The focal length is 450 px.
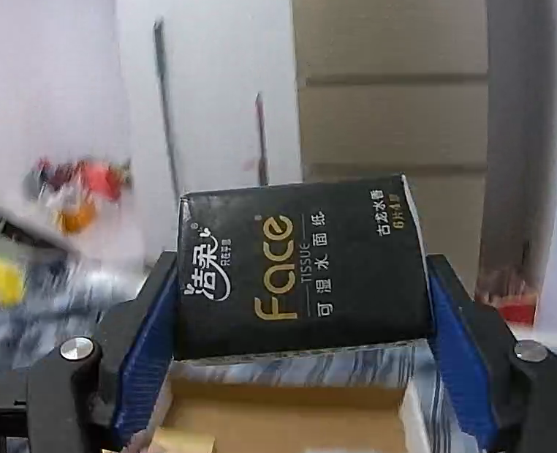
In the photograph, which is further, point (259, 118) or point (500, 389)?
point (259, 118)

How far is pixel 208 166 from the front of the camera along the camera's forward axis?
1.923 metres

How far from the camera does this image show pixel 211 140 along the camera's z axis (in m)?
1.872

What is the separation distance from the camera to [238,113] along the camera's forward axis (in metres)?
1.794

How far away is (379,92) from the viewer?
1.133 meters

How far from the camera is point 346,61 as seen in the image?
1.124 metres

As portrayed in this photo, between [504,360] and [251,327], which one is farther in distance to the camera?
[251,327]

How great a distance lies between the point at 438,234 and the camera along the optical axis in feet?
4.105

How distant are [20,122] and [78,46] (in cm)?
78.4

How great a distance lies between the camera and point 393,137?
117.1 cm

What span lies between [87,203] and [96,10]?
1.590 metres

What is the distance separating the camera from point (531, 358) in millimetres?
75

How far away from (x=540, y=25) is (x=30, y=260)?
60.98 inches

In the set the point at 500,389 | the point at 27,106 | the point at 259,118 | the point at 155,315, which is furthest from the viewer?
the point at 27,106

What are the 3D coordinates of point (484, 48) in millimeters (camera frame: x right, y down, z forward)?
(540, -445, 1013)

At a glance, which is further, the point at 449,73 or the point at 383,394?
the point at 449,73

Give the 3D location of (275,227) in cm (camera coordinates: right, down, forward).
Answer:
(-0.1, 0.0, 11.5)

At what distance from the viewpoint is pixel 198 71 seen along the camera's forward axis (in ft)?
5.811

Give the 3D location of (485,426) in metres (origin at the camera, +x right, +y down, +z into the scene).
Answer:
(0.036, 0.037, 0.069)

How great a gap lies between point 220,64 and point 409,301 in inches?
70.21

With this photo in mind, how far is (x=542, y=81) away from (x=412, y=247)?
1491 mm

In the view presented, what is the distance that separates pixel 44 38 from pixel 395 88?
2.756 metres

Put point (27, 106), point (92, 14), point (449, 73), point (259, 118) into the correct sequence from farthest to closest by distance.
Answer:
point (92, 14) > point (27, 106) > point (259, 118) > point (449, 73)
